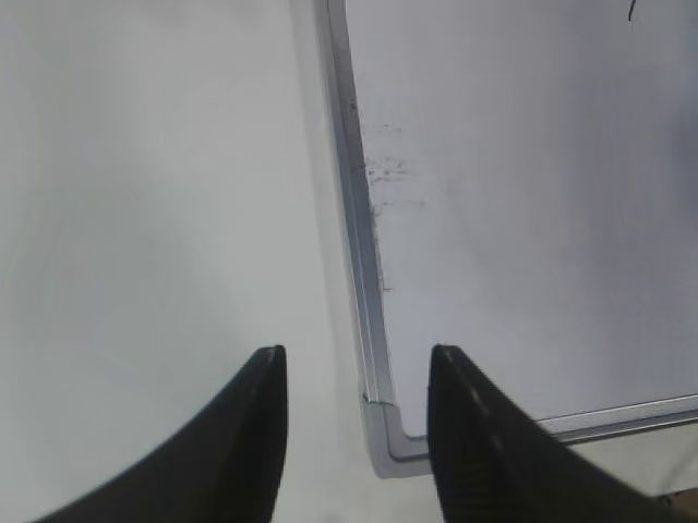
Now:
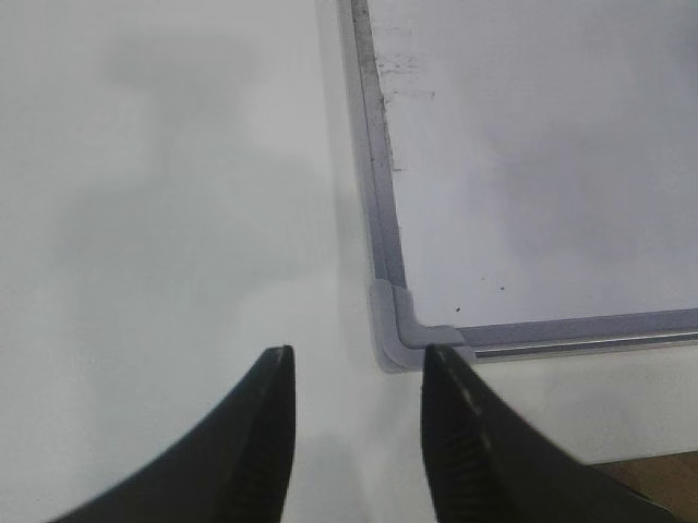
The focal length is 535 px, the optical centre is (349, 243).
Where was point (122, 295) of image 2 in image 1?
[145, 420]
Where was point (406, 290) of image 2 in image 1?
[394, 406]
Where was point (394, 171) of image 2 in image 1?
[384, 291]
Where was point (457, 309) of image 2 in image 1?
hidden
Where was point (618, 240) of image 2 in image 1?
[579, 346]
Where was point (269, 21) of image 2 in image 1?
[252, 113]
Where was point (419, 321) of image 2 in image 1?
[406, 433]
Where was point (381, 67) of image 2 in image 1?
[371, 174]
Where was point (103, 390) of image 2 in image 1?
hidden
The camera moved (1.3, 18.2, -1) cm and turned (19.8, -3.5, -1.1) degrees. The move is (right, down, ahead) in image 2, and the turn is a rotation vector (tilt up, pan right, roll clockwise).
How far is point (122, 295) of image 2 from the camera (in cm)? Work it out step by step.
In image 1: (145, 420)
Lens distortion: small
Corrected for the turn = (145, 420) rotated by (-19.8, 3.5, 1.1) degrees = (139, 650)
Parallax in y = 650 - 295 = 355 px
Pixels from centre = 650 - 243 = 407 px
Depth = (focal length * move down - pixels from centre * move ahead) / parallax = (535 * 18.2 - 407 * (-1)) / 355 = (9737 - (-407)) / 355 = 10144 / 355 = 28.6 cm
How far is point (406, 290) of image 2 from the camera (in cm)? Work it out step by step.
In image 1: (394, 406)
Lens distortion: small
Corrected for the turn = (394, 406) rotated by (-19.8, 3.5, 1.1) degrees = (434, 646)
Parallax in y = 646 - 290 = 356 px
Pixels from centre = 646 - 243 = 403 px
Depth = (focal length * move down - pixels from centre * move ahead) / parallax = (535 * 18.2 - 403 * (-1)) / 356 = (9737 - (-403)) / 356 = 10140 / 356 = 28.5 cm
